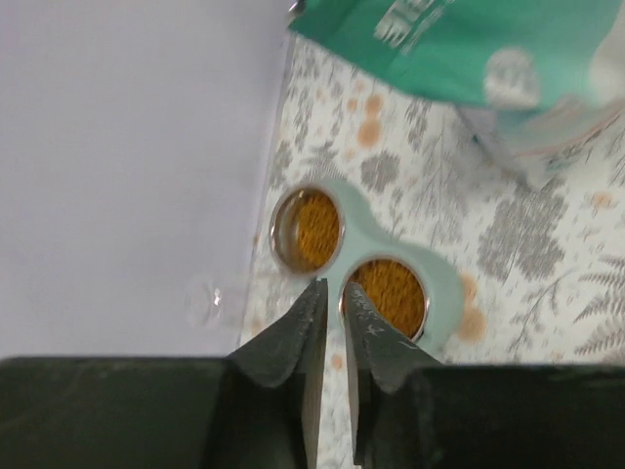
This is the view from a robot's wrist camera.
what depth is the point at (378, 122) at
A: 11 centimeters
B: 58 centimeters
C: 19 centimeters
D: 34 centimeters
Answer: B
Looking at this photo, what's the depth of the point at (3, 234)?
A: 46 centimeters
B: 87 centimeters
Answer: A
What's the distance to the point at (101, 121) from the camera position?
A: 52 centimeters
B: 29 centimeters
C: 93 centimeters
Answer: A
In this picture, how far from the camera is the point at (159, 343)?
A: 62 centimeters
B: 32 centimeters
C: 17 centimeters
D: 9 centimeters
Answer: A
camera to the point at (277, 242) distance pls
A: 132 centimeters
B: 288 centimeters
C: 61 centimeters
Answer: C
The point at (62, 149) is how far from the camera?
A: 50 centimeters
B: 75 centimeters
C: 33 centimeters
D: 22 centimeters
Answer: A
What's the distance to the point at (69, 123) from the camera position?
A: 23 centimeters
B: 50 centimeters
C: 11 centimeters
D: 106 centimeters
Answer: B
